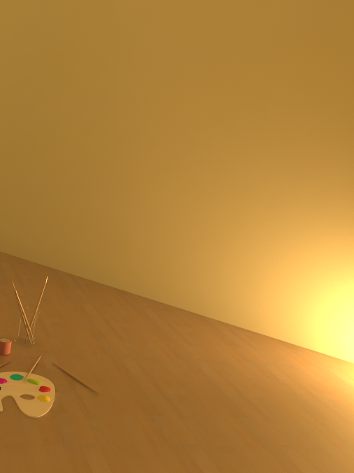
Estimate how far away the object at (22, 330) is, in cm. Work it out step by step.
Opposite edges: (29, 313), (25, 344)
Actual span ≈ 14.6 cm
Apparent span = sqrt((29 - 25)^2 + (344 - 313)^2) = 31 px
Focal length ≈ 620 px
Depth = focal length * actual span / apparent span = 620 * 14.6 / 31 = 292.0 cm
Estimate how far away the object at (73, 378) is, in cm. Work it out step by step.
Opposite edges: (53, 363), (98, 394)
Actual span ≈ 23.3 cm
Apparent span = sqrt((98 - 53)^2 + (394 - 363)^2) = 55 px
Depth = focal length * actual span / apparent span = 620 * 23.3 / 55 = 262.7 cm
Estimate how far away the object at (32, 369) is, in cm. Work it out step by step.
Opposite edges: (40, 357), (24, 380)
Actual span ≈ 12.4 cm
Apparent span = sqrt((40 - 24)^2 + (380 - 357)^2) = 28 px
Depth = focal length * actual span / apparent span = 620 * 12.4 / 28 = 274.6 cm
